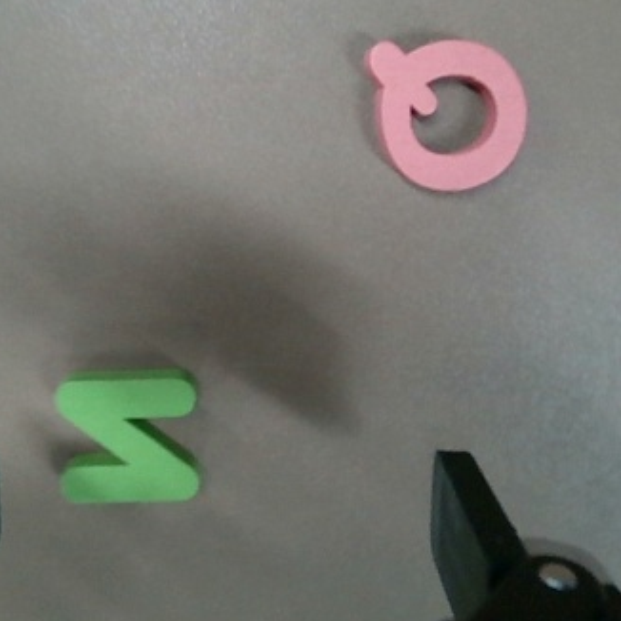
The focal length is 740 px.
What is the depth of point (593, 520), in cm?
18.1
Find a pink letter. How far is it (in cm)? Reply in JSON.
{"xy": [446, 113], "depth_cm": 16.9}
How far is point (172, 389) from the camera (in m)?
0.169
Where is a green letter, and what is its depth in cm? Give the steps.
Location: (130, 435)
Endpoints: (124, 372), (130, 501)
Size in pixels = √((130 - 124)² + (501 - 372)²) = 129 px
Physical size ≈ 3.1 cm
Distance from the camera = focal length × physical size / size in pixels = 740 × 3.1 / 129 = 17.8 cm
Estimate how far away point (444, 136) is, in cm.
17.0
